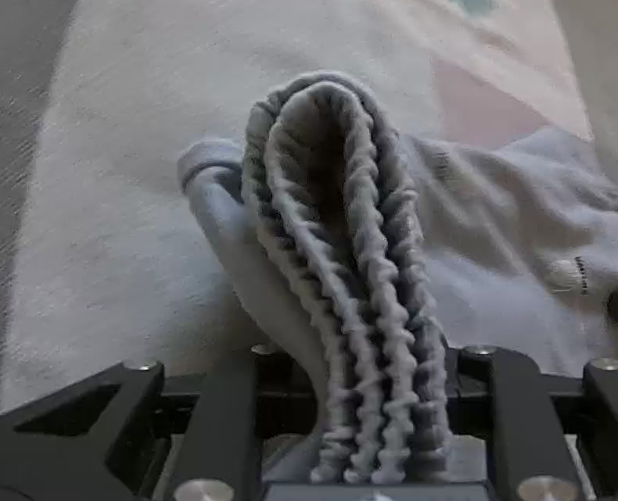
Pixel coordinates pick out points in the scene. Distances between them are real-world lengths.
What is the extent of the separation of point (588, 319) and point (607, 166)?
0.17m

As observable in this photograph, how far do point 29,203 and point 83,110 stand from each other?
0.03 metres

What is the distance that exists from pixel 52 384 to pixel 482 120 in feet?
0.78

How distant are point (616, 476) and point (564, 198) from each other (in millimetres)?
210

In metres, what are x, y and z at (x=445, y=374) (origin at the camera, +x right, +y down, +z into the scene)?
(0.023, 0.022, 0.098)

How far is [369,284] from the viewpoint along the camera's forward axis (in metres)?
0.10

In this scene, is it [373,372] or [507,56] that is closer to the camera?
[373,372]

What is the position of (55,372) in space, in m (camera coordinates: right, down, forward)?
(-0.063, 0.031, 0.132)

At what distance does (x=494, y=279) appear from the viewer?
0.22m

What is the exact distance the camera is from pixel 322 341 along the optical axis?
100 millimetres

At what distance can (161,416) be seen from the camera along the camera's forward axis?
9.5cm

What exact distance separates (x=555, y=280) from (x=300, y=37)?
5.96 inches

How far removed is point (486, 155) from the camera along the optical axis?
232 mm

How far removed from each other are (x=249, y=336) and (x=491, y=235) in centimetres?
11.0

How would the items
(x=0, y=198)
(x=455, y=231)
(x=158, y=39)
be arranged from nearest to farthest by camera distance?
(x=0, y=198) → (x=158, y=39) → (x=455, y=231)

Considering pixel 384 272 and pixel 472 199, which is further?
pixel 472 199

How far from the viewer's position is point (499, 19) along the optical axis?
34.0 centimetres

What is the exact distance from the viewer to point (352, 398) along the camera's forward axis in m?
0.10

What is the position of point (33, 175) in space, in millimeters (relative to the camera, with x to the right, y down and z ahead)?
(-73, -18, 141)

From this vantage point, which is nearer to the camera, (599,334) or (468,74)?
(599,334)

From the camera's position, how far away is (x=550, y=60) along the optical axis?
0.37 metres

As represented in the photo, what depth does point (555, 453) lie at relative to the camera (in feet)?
0.22

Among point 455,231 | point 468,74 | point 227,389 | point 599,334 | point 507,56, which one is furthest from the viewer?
point 507,56
